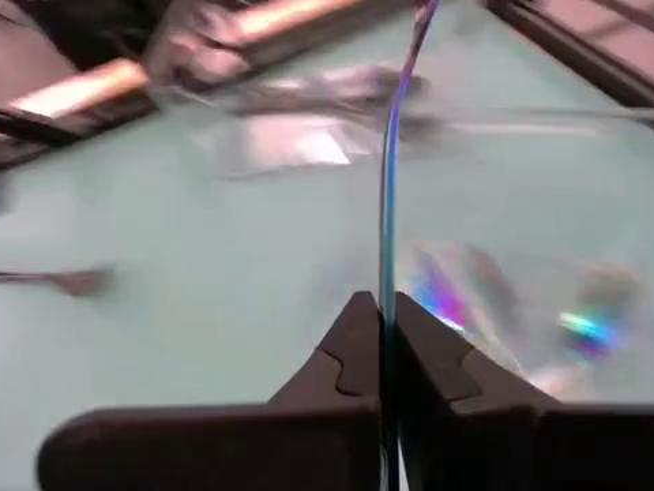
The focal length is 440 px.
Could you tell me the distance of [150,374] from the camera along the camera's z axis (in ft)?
1.015

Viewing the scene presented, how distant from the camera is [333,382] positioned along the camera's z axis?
2.50 inches

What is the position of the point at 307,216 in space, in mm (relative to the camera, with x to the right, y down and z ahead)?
(-16, -24, 367)

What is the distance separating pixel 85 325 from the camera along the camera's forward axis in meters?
0.352

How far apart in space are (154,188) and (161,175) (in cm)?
2.0

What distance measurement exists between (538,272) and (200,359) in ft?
0.767

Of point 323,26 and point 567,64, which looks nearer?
point 567,64

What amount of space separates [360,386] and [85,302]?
14.54 inches

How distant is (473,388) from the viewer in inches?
2.42

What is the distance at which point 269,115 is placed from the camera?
1.526ft

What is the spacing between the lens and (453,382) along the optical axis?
0.208 ft

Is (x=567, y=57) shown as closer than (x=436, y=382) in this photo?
No

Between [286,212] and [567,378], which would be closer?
[567,378]

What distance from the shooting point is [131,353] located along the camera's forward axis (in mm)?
324

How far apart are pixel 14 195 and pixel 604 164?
585 mm

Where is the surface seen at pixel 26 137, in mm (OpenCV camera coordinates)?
(-330, -119, 485)

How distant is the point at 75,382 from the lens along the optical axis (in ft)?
1.050

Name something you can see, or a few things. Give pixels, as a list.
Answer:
- clear trays (305,137)
